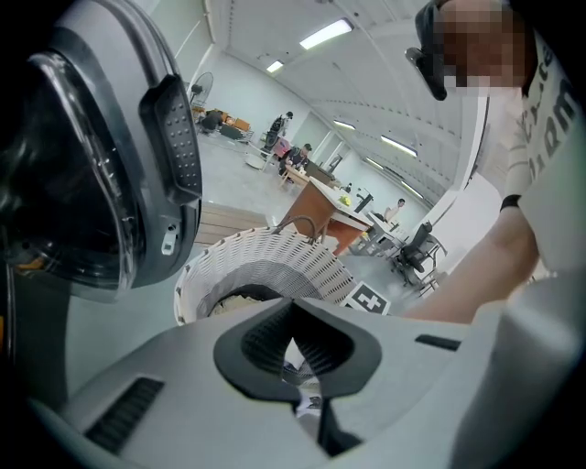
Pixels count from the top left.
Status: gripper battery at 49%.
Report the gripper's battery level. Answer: The gripper's battery is at 49%.
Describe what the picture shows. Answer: A wide-angle view past a gripper's black fingertips shows a woven basket, a large black and grey appliance on the left, a person's arm on the right, and a room with desks and people behind.
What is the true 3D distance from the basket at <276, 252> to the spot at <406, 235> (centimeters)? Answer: 367 cm
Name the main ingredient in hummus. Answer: Chickpeas.
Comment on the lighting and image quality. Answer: The room is brightly lit by ceiling lights, and the image has strong fisheye distortion with dark corners.
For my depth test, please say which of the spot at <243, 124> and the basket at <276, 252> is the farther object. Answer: The spot at <243, 124>
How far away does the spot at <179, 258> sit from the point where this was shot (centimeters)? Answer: 16 cm
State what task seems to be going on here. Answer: Someone seems to be using a gripper near a woven basket, perhaps to put something in or take something out.
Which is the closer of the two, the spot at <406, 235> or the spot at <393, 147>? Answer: The spot at <406, 235>
